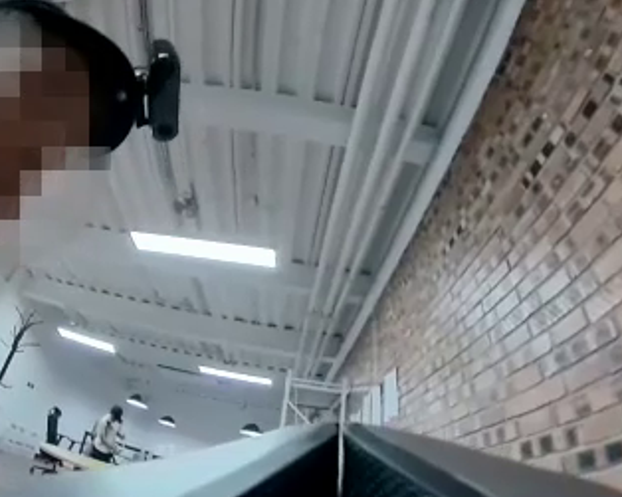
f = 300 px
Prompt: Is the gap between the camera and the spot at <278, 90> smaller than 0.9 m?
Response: no

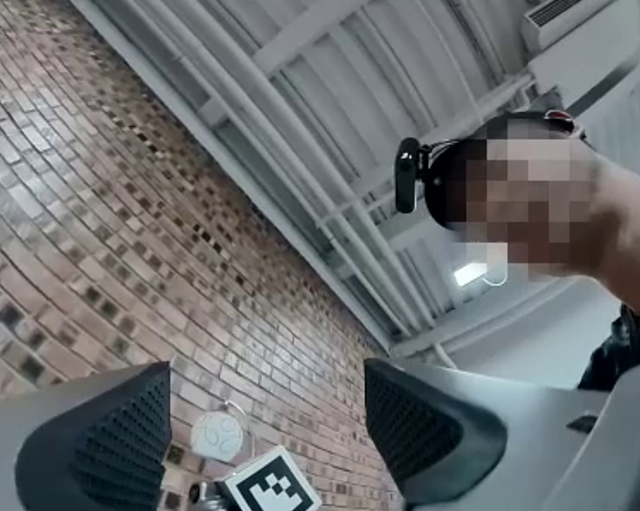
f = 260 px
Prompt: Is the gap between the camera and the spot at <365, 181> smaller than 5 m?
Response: yes

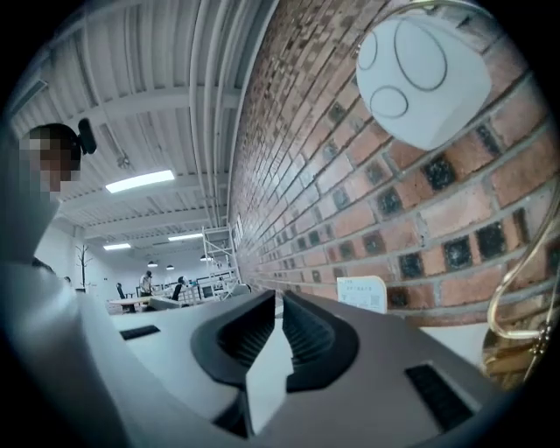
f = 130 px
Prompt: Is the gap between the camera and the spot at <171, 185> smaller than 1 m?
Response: no

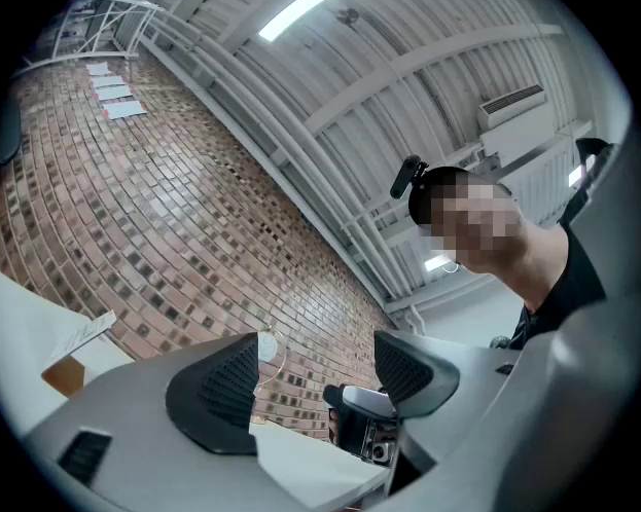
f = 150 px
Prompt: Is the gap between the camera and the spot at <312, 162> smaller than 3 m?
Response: yes

